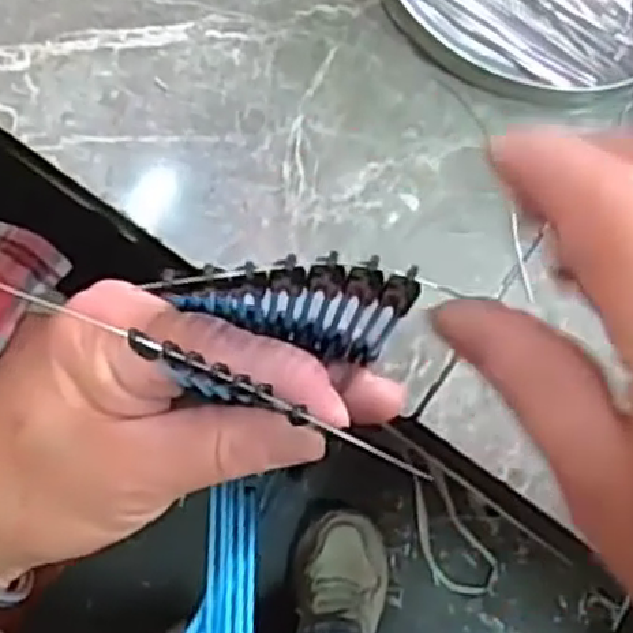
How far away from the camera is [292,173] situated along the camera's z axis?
37.0cm

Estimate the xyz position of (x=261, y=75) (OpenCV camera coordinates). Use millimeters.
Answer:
(-21, -94, 374)

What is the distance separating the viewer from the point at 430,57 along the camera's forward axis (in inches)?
14.92

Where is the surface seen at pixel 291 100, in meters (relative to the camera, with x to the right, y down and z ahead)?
(-0.010, -0.084, 0.373)

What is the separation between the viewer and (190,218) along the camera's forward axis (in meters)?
0.367

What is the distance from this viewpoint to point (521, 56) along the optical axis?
0.381 metres

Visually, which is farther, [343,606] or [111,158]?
[343,606]

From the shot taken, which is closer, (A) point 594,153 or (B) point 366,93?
(A) point 594,153

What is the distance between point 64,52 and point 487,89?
0.164 m

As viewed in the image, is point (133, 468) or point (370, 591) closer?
point (133, 468)

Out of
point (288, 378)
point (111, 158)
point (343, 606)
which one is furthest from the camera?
point (343, 606)

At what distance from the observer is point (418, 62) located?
37.9 centimetres

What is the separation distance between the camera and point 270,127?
1.218 feet

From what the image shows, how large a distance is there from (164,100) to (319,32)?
66mm

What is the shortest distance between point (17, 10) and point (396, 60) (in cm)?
14.7

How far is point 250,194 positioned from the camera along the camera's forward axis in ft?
1.209

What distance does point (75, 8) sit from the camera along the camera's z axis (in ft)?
1.217

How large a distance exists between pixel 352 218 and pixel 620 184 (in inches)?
7.96

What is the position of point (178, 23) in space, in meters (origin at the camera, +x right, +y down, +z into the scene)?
(-0.054, -0.114, 0.374)

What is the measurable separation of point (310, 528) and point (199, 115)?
80.5cm

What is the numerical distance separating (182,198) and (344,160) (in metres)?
0.064

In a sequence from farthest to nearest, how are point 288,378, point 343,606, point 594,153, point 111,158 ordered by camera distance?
point 343,606 > point 111,158 > point 288,378 > point 594,153

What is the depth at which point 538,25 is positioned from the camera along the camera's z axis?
37.9 centimetres
